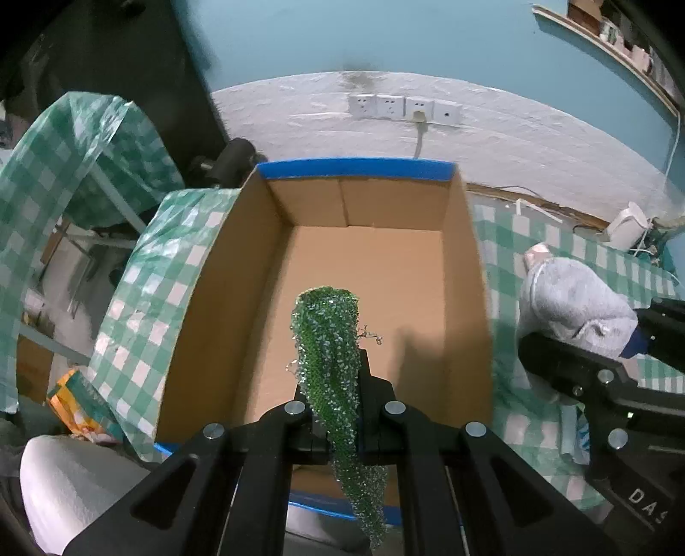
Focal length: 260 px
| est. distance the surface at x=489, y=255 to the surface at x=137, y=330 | 0.51 m |
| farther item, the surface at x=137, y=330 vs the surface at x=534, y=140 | The surface at x=534, y=140 |
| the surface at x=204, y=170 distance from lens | 0.76 m |
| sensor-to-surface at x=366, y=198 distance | 0.30 m |
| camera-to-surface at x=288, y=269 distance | 0.33 m |
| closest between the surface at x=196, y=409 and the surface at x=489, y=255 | The surface at x=196, y=409 |
